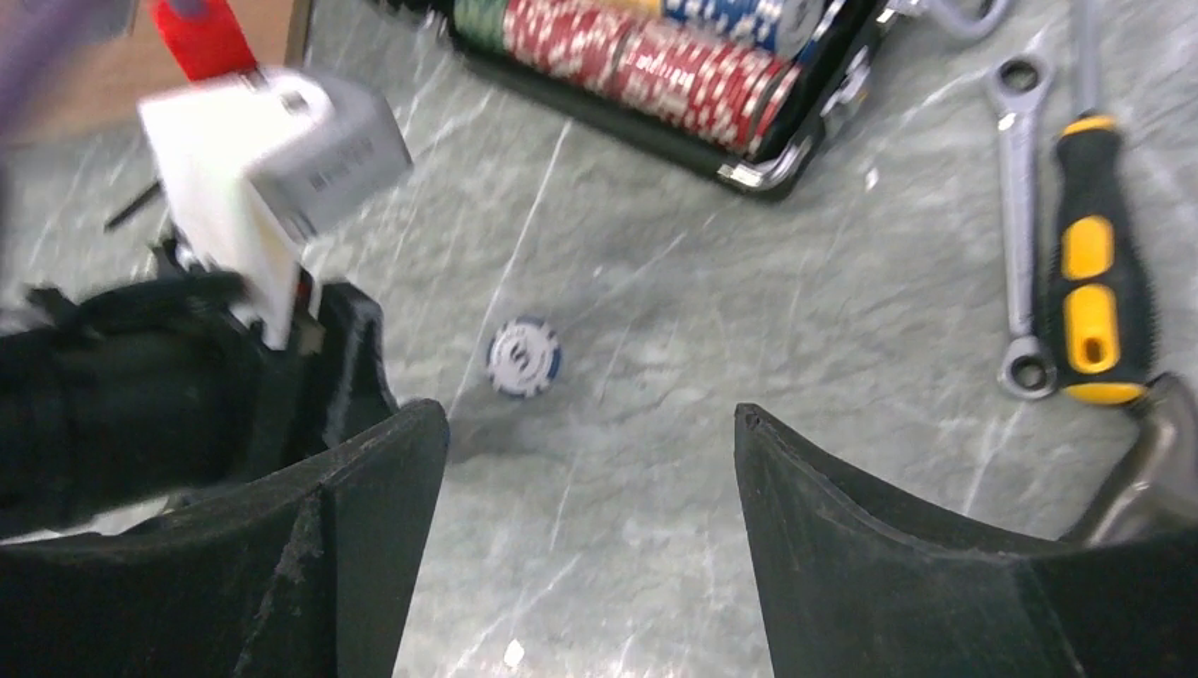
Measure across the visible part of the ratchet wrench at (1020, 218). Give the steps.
Actual size ≈ 13.7 cm
Edge pixels: (1019, 55), (1022, 397)
Size in the image = √((1022 - 1019)² + (397 - 55)²) = 342 px
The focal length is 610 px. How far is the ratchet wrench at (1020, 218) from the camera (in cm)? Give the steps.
Distance from the camera = focal length · actual size / size in the image = 610 · 13.7 / 342 = 24.4 cm
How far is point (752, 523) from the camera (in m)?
0.127
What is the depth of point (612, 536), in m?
0.273
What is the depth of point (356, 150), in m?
0.163
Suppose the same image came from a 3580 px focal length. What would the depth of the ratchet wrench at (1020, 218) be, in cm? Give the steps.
Distance from the camera = focal length · actual size / size in the image = 3580 · 13.7 / 342 = 143.4 cm
